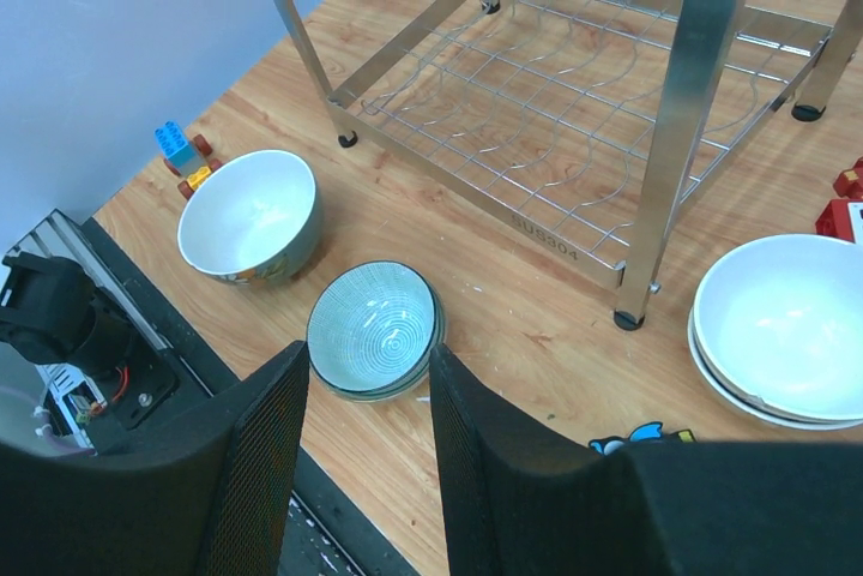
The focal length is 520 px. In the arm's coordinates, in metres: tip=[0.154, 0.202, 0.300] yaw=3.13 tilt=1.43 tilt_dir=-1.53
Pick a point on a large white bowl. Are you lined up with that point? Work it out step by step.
Large white bowl: at (797, 303)
Going straight down, the gripper lands at: (496, 506)
Offset right in the image ~ 0.216 m
Offset up in the image ~ 0.107 m
Image right, in the arm's axes = (cos(yaw), sin(yaw)) = (cos(3.13), sin(3.13)) = (-1.000, 0.012)
Image up, in the arm's axes = (-sin(yaw), cos(yaw)) = (-0.012, -1.000)
Move = offset right * image right + offset up * image up = 0.216 * (-1.000, 0.012) + 0.107 * (-0.012, -1.000) = (-0.217, -0.104) m
Target = tip + move = (0.154, 0.202) + (-0.217, -0.104) = (-0.063, 0.098) m
Length of the move = sqrt((-0.217)**2 + (-0.104)**2) = 0.241 m
Lined up (within 0.02 m)? 0.241 >= 0.02, so no
